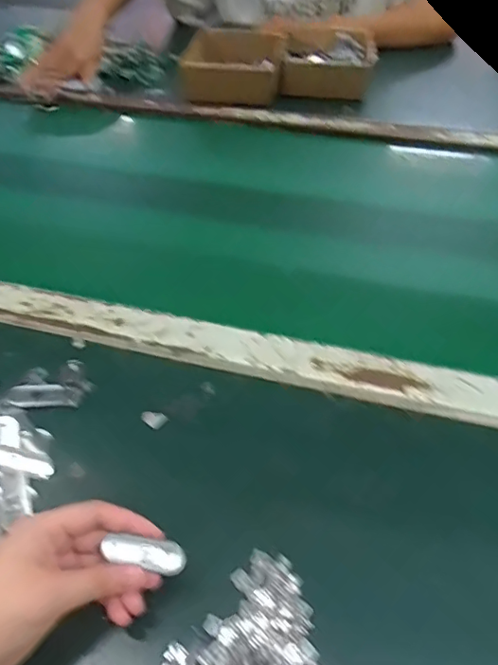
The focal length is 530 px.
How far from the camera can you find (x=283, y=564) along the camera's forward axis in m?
0.35

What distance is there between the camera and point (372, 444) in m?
0.53

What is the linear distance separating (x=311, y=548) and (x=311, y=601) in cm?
4.6

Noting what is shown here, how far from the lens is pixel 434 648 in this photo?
44.3cm

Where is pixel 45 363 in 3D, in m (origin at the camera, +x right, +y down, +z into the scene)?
(-0.180, 0.027, 0.467)

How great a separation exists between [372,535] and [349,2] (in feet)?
3.08

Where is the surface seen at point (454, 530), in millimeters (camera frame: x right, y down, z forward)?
(187, 180, 479)

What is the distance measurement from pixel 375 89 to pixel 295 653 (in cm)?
80.9

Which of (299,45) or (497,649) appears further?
(299,45)

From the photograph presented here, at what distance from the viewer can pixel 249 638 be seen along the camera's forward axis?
32.0cm

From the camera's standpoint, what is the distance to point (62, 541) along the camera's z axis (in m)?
0.32

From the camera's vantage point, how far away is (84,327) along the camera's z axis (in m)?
0.49

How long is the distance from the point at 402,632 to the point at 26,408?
0.38m

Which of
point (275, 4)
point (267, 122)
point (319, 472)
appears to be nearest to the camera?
point (319, 472)

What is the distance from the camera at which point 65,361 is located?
1.540ft

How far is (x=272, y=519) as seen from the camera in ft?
1.70

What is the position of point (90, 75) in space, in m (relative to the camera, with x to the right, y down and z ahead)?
(-0.254, -0.412, 0.842)

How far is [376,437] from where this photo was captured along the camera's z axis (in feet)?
1.73

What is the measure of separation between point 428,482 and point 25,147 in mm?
695

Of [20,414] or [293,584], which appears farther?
[20,414]

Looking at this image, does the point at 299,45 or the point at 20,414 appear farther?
the point at 299,45

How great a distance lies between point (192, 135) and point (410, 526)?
549 millimetres

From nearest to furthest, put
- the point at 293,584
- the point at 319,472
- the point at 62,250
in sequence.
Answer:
the point at 293,584, the point at 319,472, the point at 62,250
